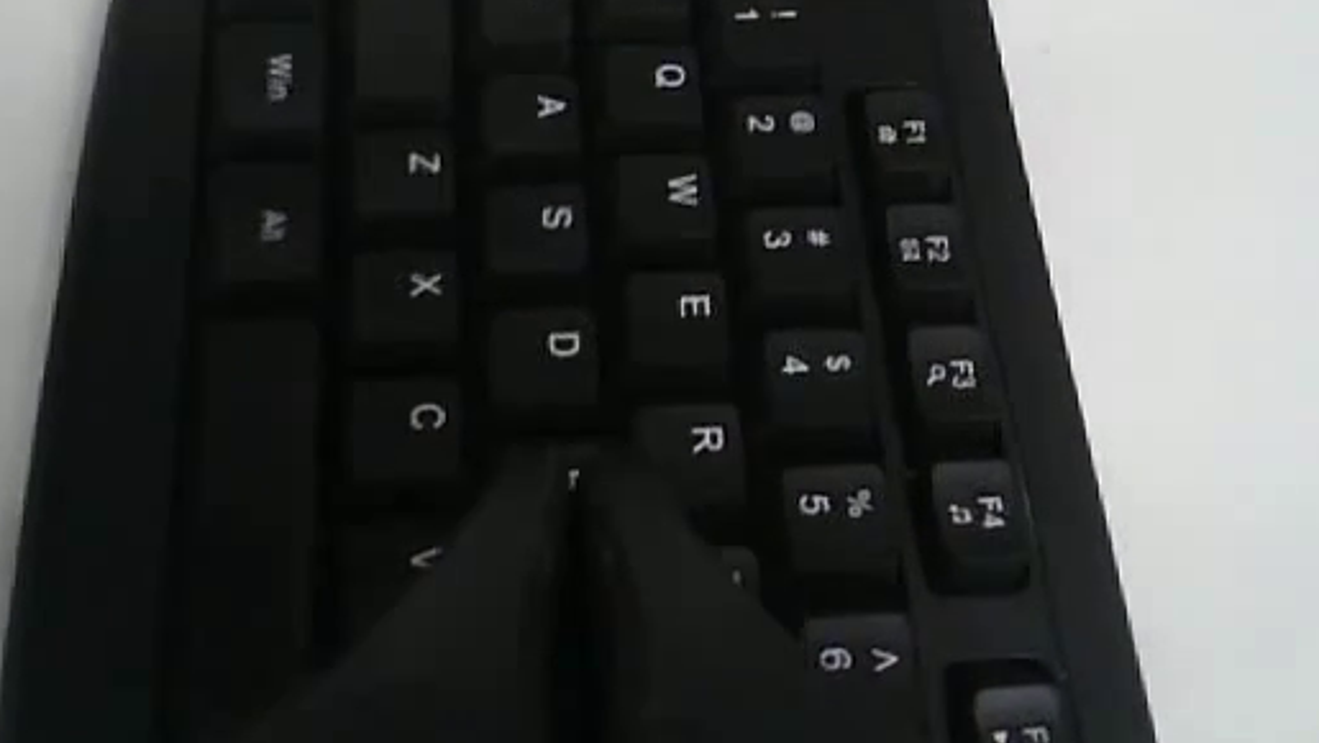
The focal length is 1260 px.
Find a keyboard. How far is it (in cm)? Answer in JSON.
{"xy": [469, 170], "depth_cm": 18.5}
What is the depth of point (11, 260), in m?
0.190
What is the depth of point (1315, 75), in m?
0.230
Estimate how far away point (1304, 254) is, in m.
0.216
